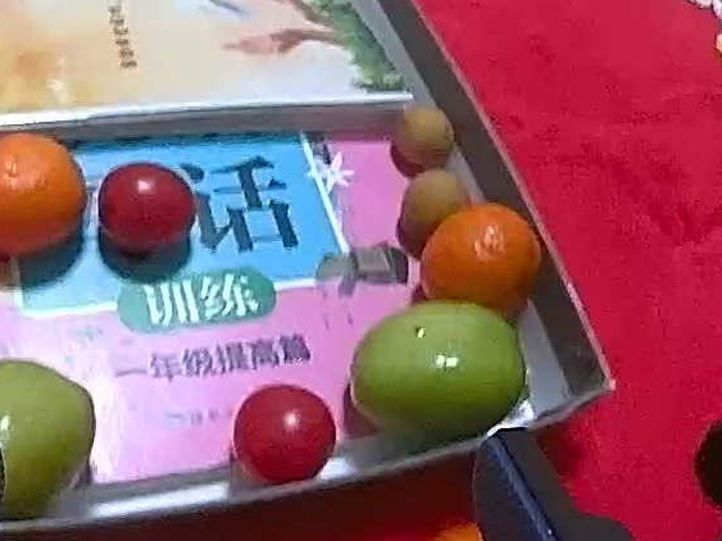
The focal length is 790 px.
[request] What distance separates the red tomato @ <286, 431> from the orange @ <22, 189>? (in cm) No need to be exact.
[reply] 10
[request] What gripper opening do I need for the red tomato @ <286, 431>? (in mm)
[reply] 28
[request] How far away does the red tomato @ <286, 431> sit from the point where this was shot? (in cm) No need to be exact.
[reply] 21
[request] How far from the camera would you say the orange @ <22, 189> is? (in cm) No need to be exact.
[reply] 23
